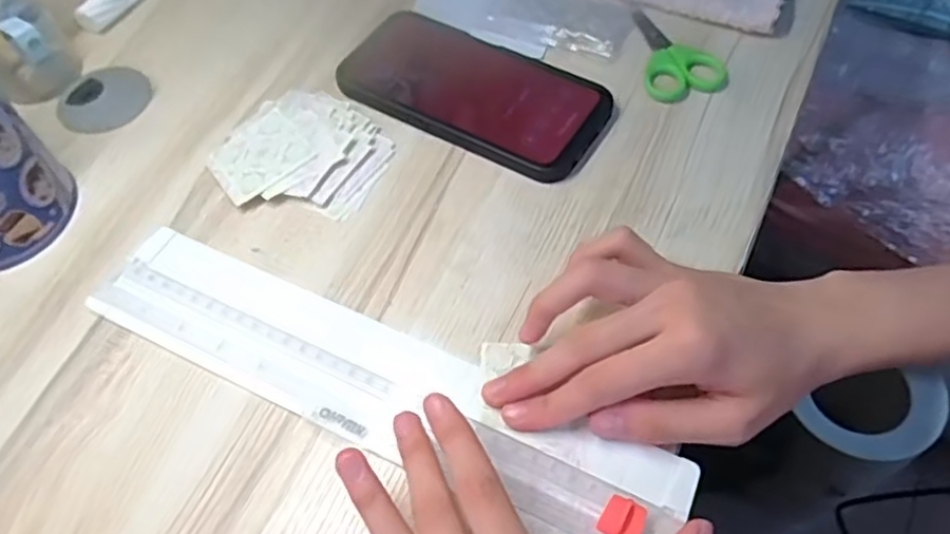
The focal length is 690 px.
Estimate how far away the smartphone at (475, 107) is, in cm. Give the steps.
Edge pixels: (359, 44), (593, 146)
True size across the view ~ 15.7 cm
Size in pixels = sqrt((593 - 359)**2 + (146 - 44)**2) = 255 px
Depth = focal length * true size / size in pixels = 690 * 15.7 / 255 = 42.5 cm
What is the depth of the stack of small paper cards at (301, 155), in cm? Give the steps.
Edge pixels: (211, 155), (393, 155)
True size across the view ~ 10.9 cm
Size in pixels = 393 - 211 = 182 px
Depth = focal length * true size / size in pixels = 690 * 10.9 / 182 = 41.3 cm
